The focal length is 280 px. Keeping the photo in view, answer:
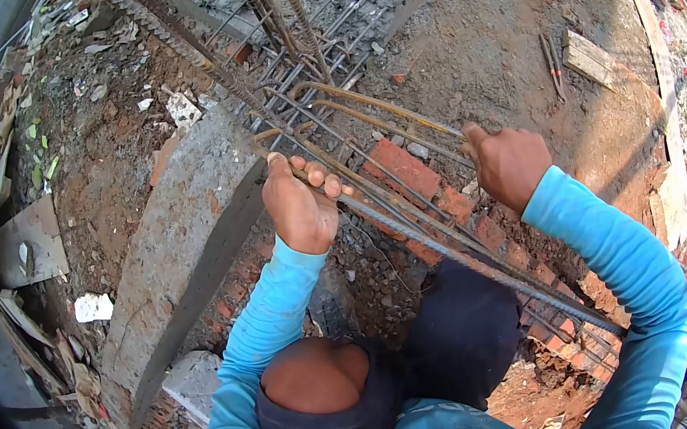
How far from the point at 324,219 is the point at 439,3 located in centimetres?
59.9

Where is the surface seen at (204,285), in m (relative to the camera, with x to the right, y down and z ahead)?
(-0.287, 0.158, 0.508)

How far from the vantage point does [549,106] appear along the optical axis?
553mm

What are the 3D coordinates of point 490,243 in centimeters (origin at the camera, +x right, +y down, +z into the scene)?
(32.5, 7.6, 55.3)

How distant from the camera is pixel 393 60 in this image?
0.51 meters

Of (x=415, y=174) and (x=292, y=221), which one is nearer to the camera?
(x=292, y=221)

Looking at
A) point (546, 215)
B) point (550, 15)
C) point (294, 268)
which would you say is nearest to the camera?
point (546, 215)

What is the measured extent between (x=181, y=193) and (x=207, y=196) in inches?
2.10

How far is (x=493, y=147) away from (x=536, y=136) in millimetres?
57

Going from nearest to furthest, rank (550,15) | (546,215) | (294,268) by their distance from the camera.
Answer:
(546,215)
(294,268)
(550,15)

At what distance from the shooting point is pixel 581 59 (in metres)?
0.48

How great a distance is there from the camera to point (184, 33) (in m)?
0.17

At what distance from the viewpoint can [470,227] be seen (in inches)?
21.73

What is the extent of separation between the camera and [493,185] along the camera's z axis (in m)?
0.26

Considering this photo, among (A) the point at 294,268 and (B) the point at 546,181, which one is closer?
(B) the point at 546,181

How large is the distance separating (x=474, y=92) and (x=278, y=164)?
517 mm

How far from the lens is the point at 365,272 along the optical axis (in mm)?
635

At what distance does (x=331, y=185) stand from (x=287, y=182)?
1.83 inches

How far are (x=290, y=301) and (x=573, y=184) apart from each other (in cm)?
33.8

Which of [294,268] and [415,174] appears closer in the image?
[294,268]

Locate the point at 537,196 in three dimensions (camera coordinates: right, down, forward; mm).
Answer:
(190, -10, 221)

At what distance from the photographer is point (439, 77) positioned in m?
0.55

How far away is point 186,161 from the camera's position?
40.3 centimetres
